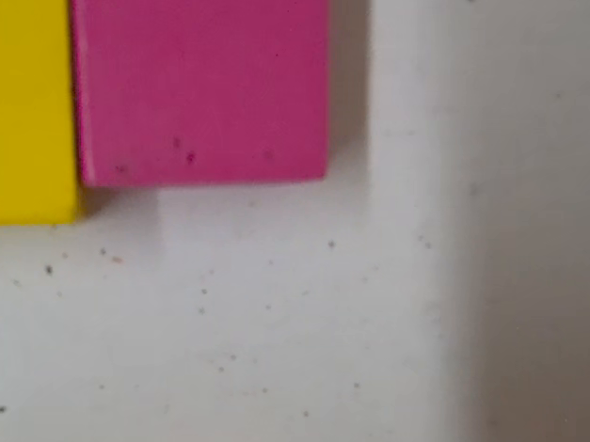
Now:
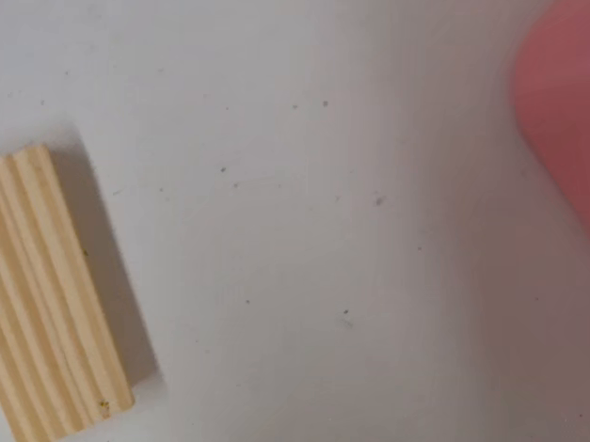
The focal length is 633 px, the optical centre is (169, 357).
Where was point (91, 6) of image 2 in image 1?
[435, 306]
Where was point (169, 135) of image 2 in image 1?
out of view
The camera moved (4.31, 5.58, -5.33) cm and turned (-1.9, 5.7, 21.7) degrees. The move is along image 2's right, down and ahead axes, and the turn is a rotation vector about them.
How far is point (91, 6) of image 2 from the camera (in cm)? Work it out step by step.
Match in image 1: (435, 306)
Lens distortion: small, but non-square pixels can throw off triangulation
Depth by eye ≈ 15.1 cm
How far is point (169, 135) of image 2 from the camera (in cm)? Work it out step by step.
Match in image 1: out of view, so can't triangulate
Depth by eye ≈ 16.2 cm
